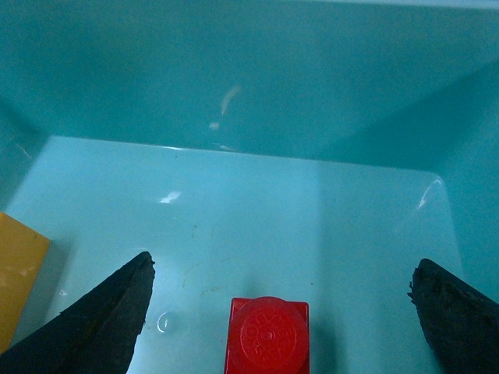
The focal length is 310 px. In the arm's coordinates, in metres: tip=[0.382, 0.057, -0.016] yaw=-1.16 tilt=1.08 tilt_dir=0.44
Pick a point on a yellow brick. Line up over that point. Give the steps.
Yellow brick: pixel (16, 273)
Spot straight below the gripper: (278, 309)
Gap right in the picture ≈ -0.128 m
Gap up in the picture ≈ 0.011 m
Picture right, in the arm's axes = (cos(yaw), sin(yaw)) = (cos(-1.16), sin(-1.16)) = (0.399, -0.917)
Picture up, in the arm's axes = (-sin(yaw), cos(yaw)) = (0.917, 0.399)
Move = gap right × picture right + gap up × picture up = -0.128 × (0.399, -0.917) + 0.011 × (0.917, 0.399) = (-0.041, 0.122) m
Goal = tip + move = (0.382, 0.057) + (-0.041, 0.122) = (0.341, 0.179) m
Length of the move = √((-0.041)² + 0.122²) = 0.129 m
Lined up before the move (within 0.02 m)? 0.129 ≥ 0.02, so no
